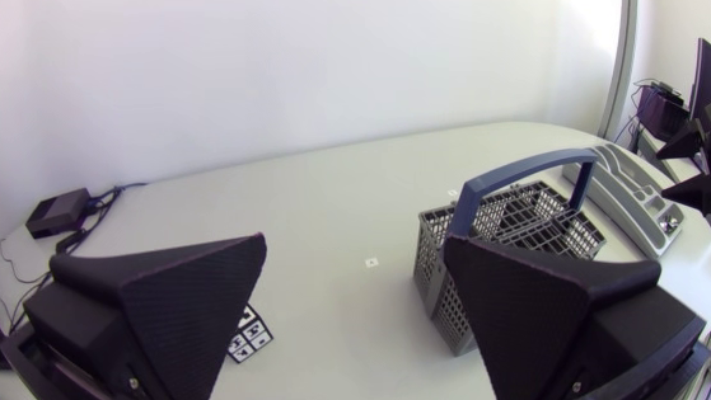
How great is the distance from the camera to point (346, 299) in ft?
1.235

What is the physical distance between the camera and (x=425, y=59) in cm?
66.0

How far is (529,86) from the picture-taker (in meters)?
0.805

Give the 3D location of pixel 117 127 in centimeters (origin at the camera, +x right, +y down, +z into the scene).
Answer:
(-58.8, -16.1, 51.5)

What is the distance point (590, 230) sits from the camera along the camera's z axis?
276mm

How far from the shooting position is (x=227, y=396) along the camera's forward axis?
0.257m

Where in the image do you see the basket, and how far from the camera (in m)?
(501,225), 0.314 m

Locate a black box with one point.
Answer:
(57, 211)

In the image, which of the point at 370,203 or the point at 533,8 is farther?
the point at 533,8

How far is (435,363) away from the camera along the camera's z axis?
293 millimetres

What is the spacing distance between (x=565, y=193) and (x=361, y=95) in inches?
21.33

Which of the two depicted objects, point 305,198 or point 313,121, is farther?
point 313,121

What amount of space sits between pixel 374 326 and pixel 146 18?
719 mm

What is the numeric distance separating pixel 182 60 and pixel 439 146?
2.135 ft

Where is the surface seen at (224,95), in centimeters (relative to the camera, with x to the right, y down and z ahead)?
(-29.9, -23.1, 57.5)

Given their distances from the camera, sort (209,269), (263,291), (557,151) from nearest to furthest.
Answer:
1. (209,269)
2. (557,151)
3. (263,291)

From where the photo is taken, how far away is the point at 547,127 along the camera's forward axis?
793 millimetres

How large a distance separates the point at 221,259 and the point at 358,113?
67.2cm

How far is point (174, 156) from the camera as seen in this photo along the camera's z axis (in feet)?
2.028
